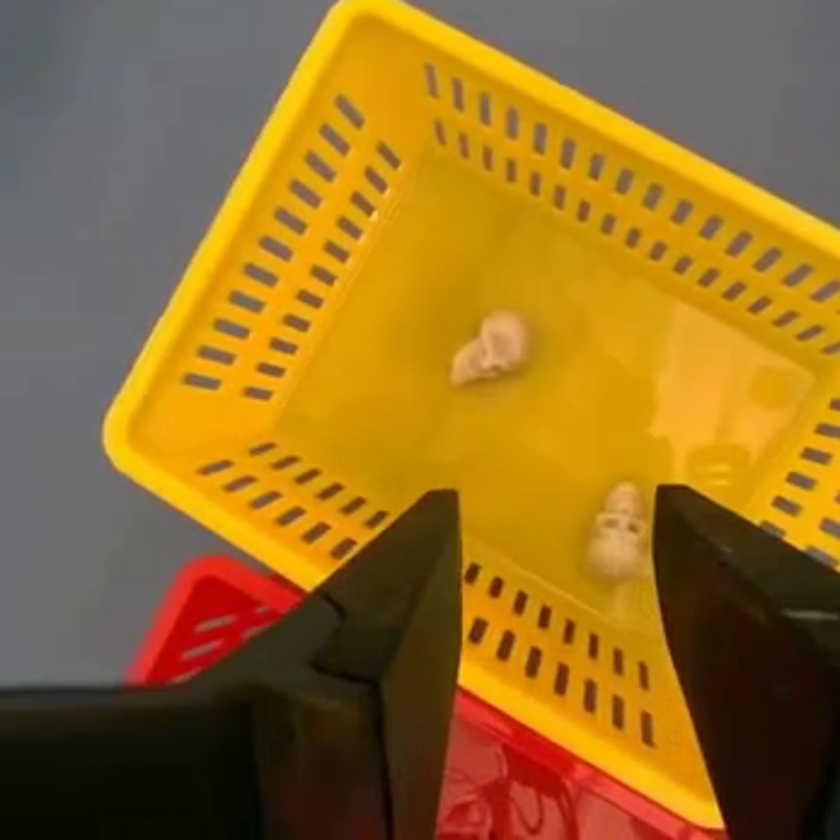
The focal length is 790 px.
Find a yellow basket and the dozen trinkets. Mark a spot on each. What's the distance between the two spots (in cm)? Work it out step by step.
Yellow basket: at (315, 332), depth ≈ 21.3 cm
Dozen trinkets: at (490, 349), depth ≈ 19.8 cm
Difference in the image plane ≈ 4.7 cm
Depth difference = 21.3 - 19.8 = 1.5 cm
Total distance = √(difference in the image plane² + depth difference²) = √(4.7² + 1.5²) = 4.9 cm
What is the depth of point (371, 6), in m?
0.160
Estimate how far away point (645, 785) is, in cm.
15.3
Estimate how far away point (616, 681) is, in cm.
18.4
